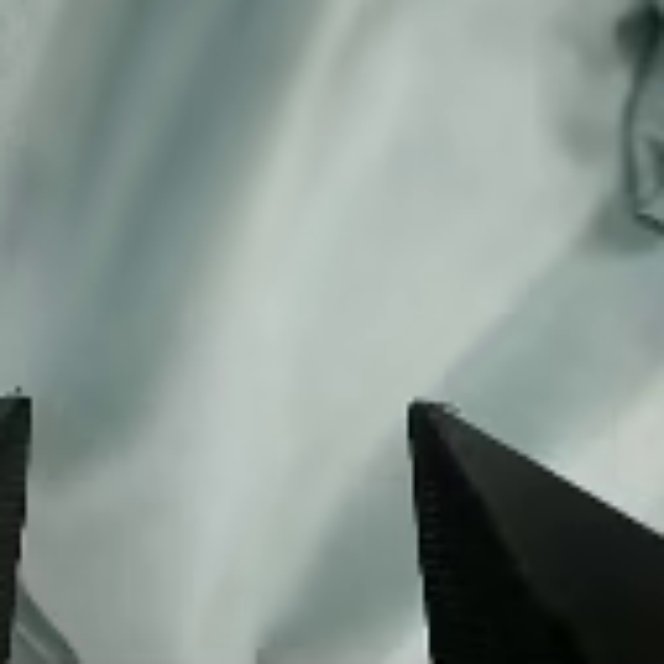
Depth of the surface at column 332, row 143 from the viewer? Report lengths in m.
approximately 0.258m
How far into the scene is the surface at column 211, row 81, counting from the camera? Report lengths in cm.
approximately 22.4cm
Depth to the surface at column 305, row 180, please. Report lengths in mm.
approximately 255mm
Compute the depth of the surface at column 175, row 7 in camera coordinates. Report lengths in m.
approximately 0.214m
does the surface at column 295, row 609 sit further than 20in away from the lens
no
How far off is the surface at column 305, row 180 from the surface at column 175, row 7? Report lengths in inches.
approximately 2.1in
